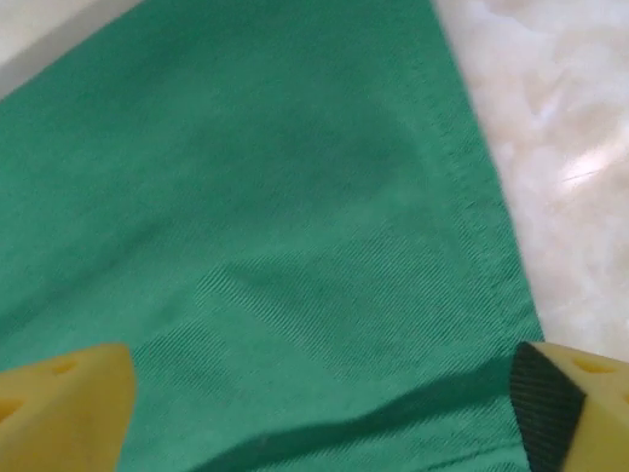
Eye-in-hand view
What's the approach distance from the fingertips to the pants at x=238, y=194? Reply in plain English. 0.084m in the pointing direction.
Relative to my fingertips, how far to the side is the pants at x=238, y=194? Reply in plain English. 0.030m to the left, roughly.
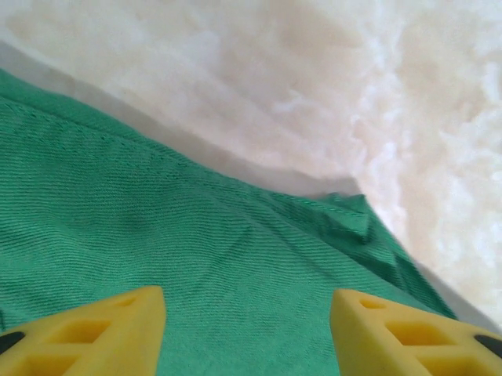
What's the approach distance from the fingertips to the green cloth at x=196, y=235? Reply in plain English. 0.045m in the pointing direction.
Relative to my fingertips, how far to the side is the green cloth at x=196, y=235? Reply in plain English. 0.023m to the left, roughly.
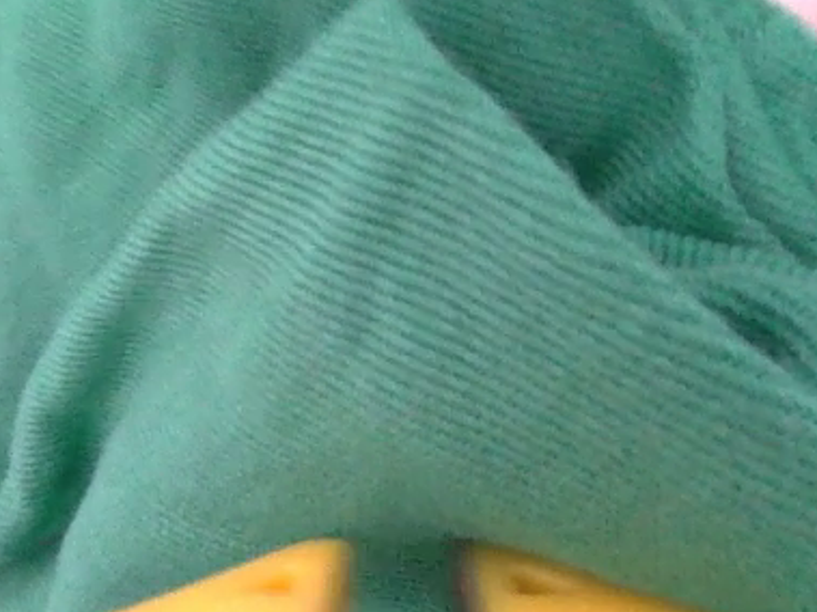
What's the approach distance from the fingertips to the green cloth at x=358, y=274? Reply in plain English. 0.005m in the pointing direction.
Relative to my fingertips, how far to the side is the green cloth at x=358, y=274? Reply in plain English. 0.005m to the left, roughly.
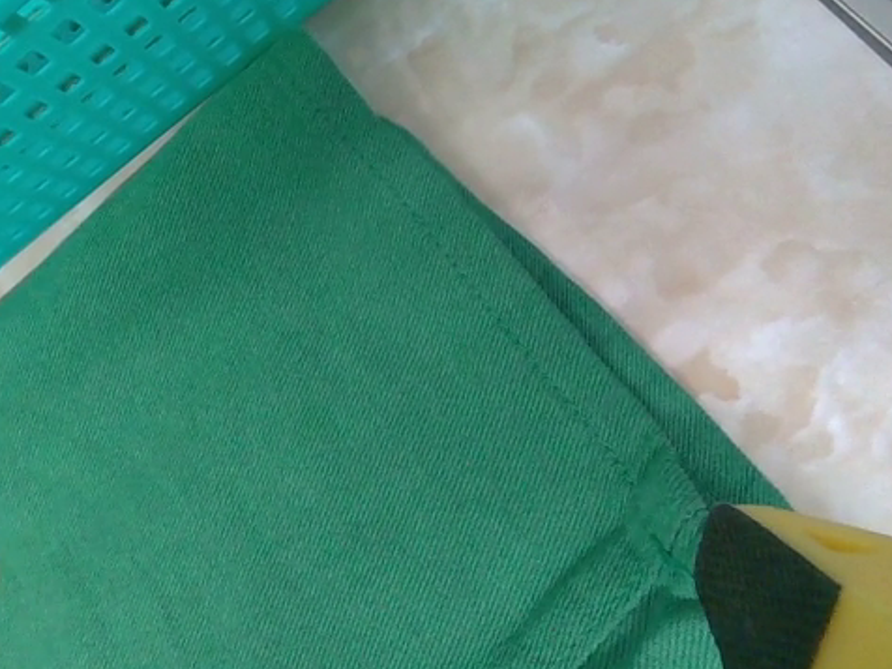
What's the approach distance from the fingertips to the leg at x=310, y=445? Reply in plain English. 0.087m in the pointing direction.
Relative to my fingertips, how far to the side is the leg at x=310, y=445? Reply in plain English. 0.010m to the left, roughly.
